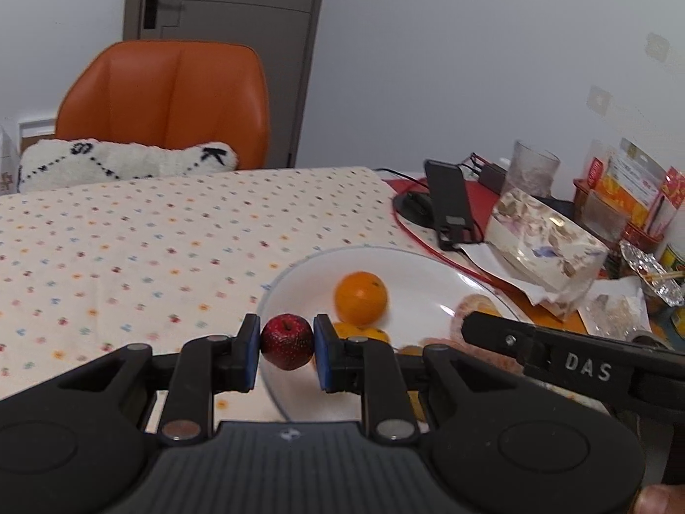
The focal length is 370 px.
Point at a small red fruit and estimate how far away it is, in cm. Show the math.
Pixel: (285, 338)
Opposite edges: (287, 313), (287, 370)
Size in the image = 370 − 313 = 57 px
Physical size ≈ 2.2 cm
Distance = focal length × physical size / size in the image = 370 × 2.2 / 57 = 14.3 cm
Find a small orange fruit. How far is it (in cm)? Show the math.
Pixel: (361, 294)
Opposite edges: (333, 298), (387, 298)
Size in the image = 387 − 333 = 54 px
Physical size ≈ 3.9 cm
Distance = focal length × physical size / size in the image = 370 × 3.9 / 54 = 26.7 cm
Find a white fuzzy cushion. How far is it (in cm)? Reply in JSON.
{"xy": [53, 164], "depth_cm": 59.0}
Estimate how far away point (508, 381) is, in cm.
7.3
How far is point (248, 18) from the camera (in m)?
1.397
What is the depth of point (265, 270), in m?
0.317
